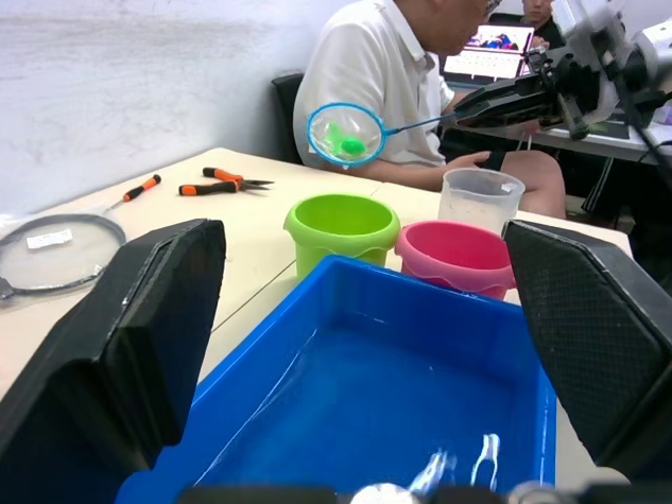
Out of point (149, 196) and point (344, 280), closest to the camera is point (344, 280).
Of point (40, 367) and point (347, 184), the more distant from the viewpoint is point (347, 184).
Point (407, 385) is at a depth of 330 millimeters.
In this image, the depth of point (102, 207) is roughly 600 millimeters.
